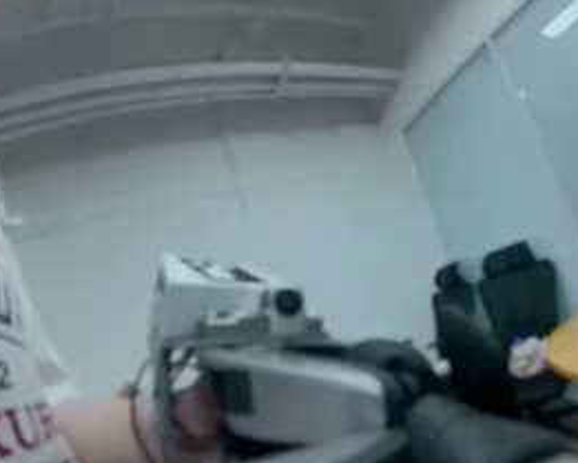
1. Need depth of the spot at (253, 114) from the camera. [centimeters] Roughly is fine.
Looks like 283 centimeters.
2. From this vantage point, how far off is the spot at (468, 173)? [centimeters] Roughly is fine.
Looks like 199 centimeters.
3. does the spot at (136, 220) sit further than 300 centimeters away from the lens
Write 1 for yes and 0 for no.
0
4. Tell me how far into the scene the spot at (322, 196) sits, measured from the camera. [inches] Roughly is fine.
The camera is 101 inches from the spot at (322, 196).
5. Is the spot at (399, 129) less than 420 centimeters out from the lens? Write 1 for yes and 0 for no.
1
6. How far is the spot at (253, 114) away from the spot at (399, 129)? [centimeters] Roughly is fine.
121 centimeters or so.
